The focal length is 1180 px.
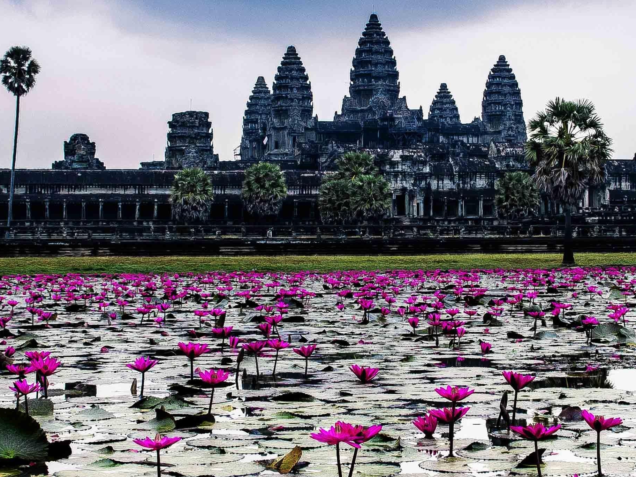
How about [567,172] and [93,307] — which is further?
[567,172]

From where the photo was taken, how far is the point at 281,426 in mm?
6572

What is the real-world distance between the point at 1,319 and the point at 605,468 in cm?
1090

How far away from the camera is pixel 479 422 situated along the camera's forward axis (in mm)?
6678

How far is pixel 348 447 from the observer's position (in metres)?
5.93

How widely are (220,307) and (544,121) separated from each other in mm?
27974

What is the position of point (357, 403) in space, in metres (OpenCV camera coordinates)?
(0.25, 1.02, 7.28)

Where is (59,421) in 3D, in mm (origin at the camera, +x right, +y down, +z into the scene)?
(-1469, 1044, 6858)

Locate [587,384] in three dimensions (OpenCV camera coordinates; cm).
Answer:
(188, 102, 814)

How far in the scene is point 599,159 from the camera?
41837 millimetres

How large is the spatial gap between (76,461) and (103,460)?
152 millimetres

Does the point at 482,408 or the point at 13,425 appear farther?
the point at 482,408

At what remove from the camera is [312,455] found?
18.9ft

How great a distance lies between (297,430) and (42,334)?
6.76 metres

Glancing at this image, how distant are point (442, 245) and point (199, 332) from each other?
3806cm

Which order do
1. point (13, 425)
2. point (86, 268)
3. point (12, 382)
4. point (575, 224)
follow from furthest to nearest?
point (575, 224) > point (86, 268) > point (12, 382) > point (13, 425)

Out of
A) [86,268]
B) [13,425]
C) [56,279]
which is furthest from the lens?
[86,268]

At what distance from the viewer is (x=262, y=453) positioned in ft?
19.1

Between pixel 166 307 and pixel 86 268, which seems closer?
pixel 166 307

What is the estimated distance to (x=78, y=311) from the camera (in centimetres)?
1631

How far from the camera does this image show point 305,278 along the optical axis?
29.4m

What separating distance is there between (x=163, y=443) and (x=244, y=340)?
22.5 feet

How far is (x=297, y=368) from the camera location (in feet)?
31.2
